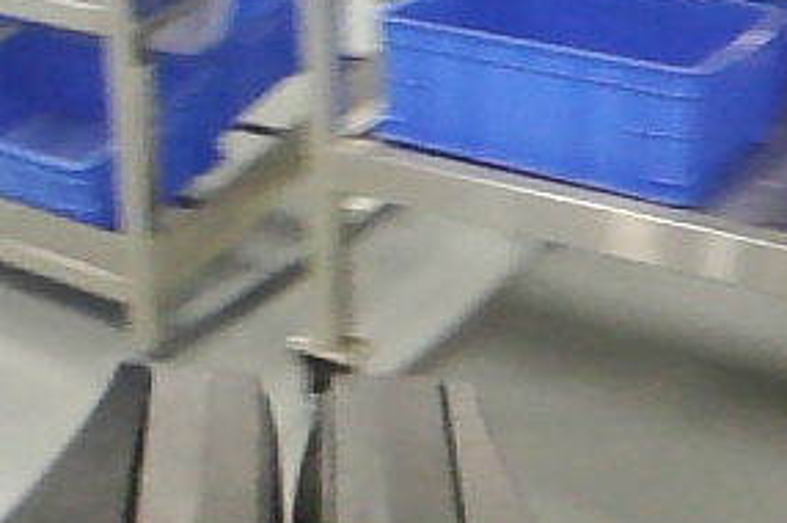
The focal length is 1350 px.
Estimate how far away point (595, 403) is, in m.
1.785
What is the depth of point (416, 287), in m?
2.108
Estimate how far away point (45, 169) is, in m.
1.891
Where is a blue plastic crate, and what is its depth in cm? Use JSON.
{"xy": [631, 89], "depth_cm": 147.2}
